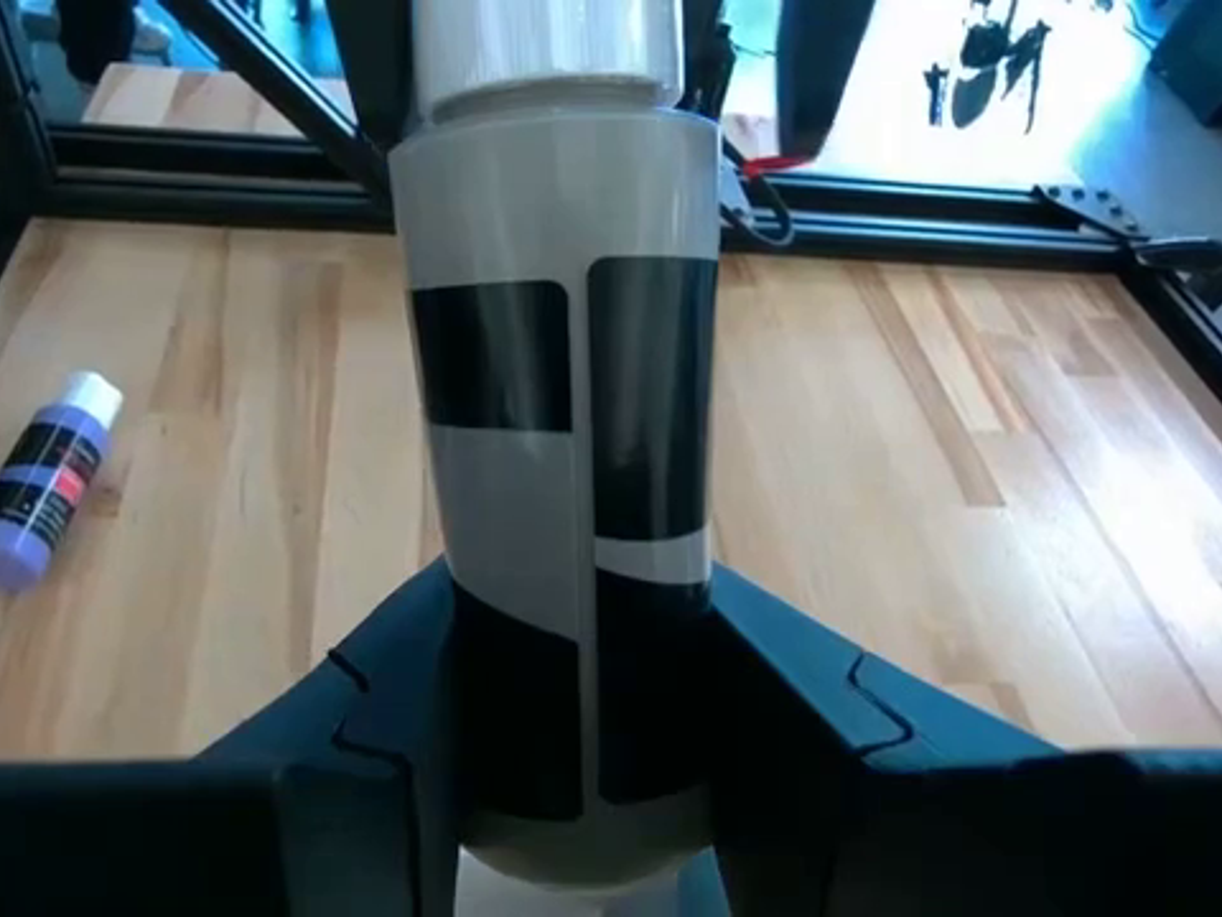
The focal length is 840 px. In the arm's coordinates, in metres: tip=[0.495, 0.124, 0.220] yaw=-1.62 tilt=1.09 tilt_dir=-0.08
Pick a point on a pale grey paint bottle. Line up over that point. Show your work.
Pale grey paint bottle: at (561, 383)
Going straight down, the gripper lands at: (591, 592)
Gap right in the image ≈ -0.008 m
Gap up in the image ≈ -0.004 m
Image right, in the arm's axes = (cos(yaw), sin(yaw)) = (cos(-1.62), sin(-1.62)) = (-0.049, -0.999)
Image up, in the arm's axes = (-sin(yaw), cos(yaw)) = (0.999, -0.049)
Move = gap right × image right + gap up × image up = -0.008 × (-0.049, -0.999) + (-0.004) × (0.999, -0.049) = (-0.004, 0.008) m
Goal = tip + move = (0.495, 0.124) + (-0.004, 0.008) = (0.491, 0.132) m
Length of the move = √((-0.004)² + 0.008²) = 0.009 m
Already lined up (within 0.02 m)? 0.009 < 0.02, so yes
